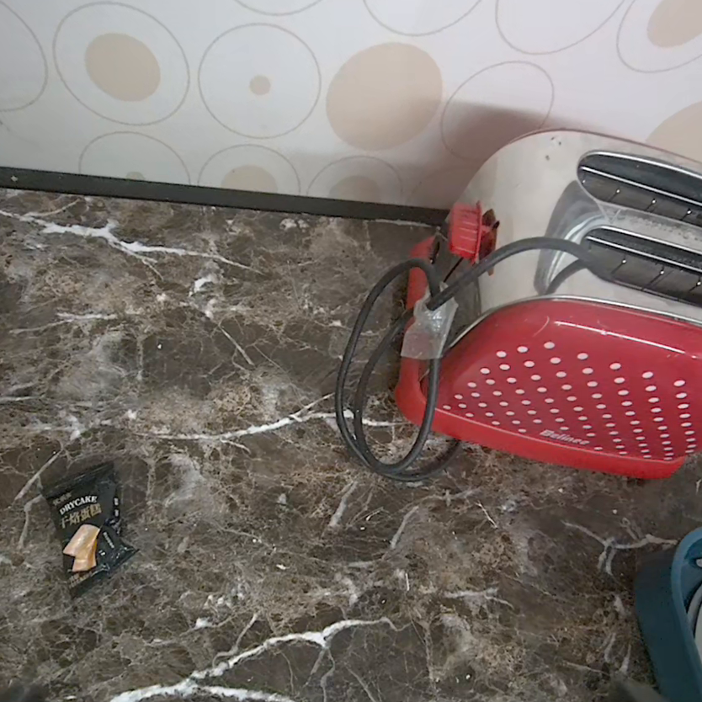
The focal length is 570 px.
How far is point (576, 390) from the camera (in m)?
0.406
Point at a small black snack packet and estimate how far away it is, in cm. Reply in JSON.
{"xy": [84, 500], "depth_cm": 41.1}
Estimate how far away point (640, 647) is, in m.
0.481
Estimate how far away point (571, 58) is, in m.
0.494
